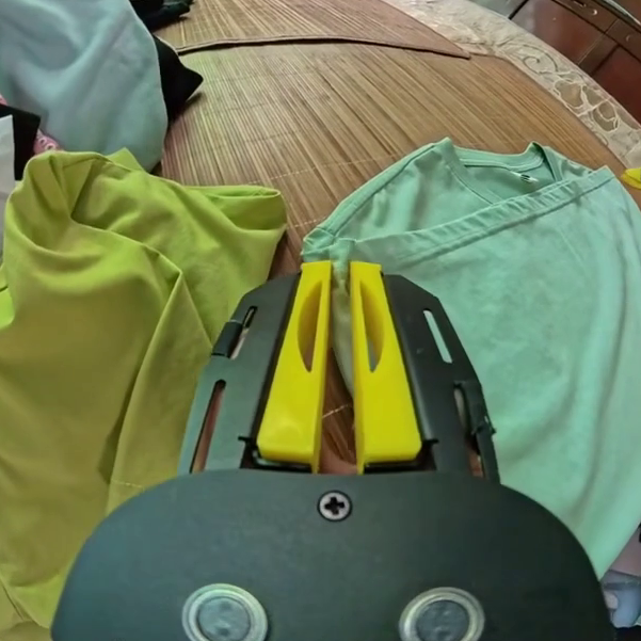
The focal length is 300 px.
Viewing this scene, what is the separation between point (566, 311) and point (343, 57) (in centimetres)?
54.6

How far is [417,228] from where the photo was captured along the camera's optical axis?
0.277 m

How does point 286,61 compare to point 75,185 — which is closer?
point 75,185

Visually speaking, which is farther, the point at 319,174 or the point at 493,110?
the point at 493,110

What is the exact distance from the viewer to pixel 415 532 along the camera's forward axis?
0.047 metres

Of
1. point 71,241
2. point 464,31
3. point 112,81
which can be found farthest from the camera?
point 464,31

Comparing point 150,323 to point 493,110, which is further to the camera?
point 493,110

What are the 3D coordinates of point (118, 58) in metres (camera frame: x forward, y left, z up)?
(0.195, 0.226, 0.265)

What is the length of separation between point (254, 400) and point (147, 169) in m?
0.291

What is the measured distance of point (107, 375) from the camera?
0.142 metres

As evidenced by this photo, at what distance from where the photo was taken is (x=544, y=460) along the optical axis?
0.669 ft

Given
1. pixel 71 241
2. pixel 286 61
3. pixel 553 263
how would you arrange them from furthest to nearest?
pixel 286 61, pixel 553 263, pixel 71 241

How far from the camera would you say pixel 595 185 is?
1.268ft

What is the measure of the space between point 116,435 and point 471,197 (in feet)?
1.303

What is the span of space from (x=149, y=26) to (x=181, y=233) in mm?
634

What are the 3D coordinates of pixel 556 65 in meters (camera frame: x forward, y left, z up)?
(0.548, -0.788, 0.807)

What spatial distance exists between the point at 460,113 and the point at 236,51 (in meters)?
0.408

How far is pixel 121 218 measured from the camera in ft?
0.584

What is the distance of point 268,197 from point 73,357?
182 mm

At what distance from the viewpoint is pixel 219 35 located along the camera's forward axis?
1.271 ft

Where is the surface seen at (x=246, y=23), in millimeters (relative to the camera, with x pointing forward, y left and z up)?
(426, 174, 621)

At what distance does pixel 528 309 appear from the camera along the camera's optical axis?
259 millimetres

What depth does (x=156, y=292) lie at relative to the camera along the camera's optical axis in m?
0.165
